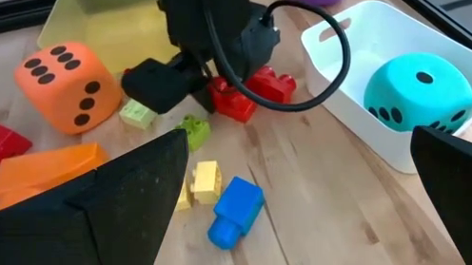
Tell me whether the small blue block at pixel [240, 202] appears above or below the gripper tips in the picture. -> In the picture, the small blue block at pixel [240, 202] is below the gripper tips.
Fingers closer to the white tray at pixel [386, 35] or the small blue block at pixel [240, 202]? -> The small blue block is the nearer one.
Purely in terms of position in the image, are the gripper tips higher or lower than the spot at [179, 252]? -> In the image, the gripper tips appear higher than the spot at [179, 252].
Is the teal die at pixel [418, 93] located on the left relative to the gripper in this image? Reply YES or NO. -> NO
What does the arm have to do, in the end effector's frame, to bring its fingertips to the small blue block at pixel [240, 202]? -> You'd move 4.6 centimeters left, 13.9 centimeters down and 13.3 centimeters forward.
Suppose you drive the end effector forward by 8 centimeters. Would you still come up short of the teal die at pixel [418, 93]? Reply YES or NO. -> YES
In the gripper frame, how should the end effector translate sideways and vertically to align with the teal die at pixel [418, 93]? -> The alignment correction needed for the teal die at pixel [418, 93] in the gripper frame is 12.1 centimeters right and 4.9 centimeters down.
